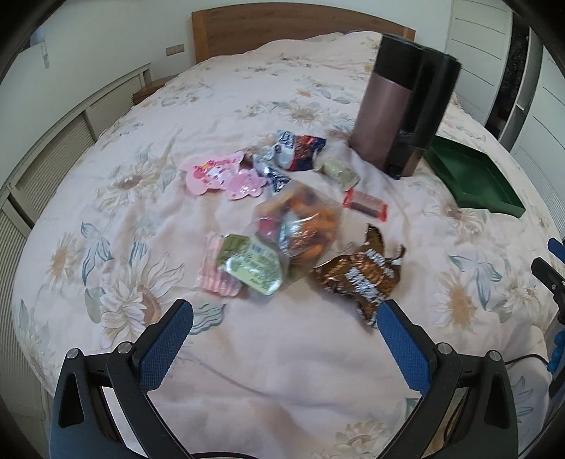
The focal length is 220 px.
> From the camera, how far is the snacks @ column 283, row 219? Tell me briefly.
Close to 19.8 centimetres.
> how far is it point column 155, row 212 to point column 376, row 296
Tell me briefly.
Around 27.0 centimetres, point to point.
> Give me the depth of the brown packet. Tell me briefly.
Roughly 19.0 centimetres from the viewpoint.
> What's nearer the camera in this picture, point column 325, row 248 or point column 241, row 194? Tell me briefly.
Point column 325, row 248.
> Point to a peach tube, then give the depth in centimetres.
I can't answer that: there isn't a peach tube in the photo.
